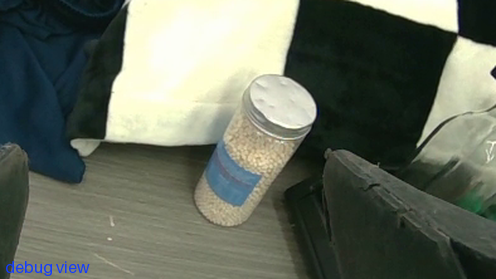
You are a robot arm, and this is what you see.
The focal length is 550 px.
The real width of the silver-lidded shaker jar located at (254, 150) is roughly 0.06 m.
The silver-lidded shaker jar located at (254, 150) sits 0.43 m from the camera.
